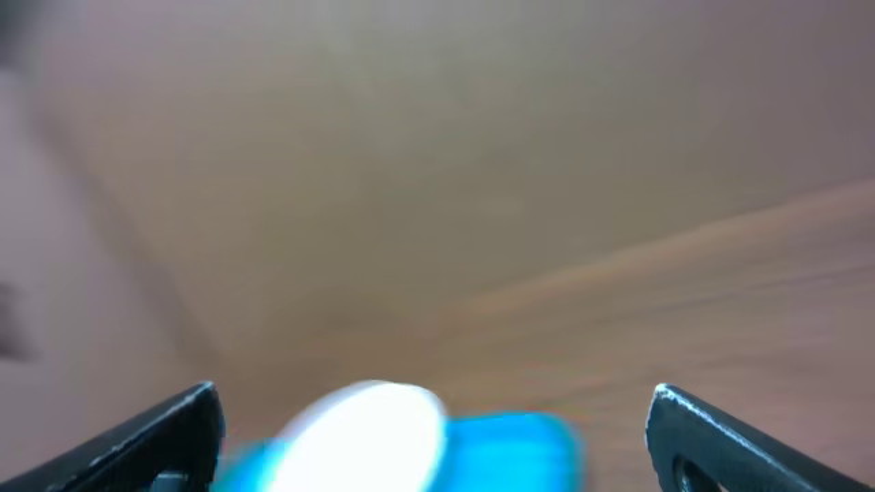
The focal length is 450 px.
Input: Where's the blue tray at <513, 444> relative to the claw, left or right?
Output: right
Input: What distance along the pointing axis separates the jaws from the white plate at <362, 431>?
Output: 27.6 centimeters
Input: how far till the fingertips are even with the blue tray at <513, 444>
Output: 20.3 centimeters
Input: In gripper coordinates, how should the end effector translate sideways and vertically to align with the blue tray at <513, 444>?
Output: right 6.7 centimeters, then down 24.3 centimeters
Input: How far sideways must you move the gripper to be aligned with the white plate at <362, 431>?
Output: left 7.8 centimeters
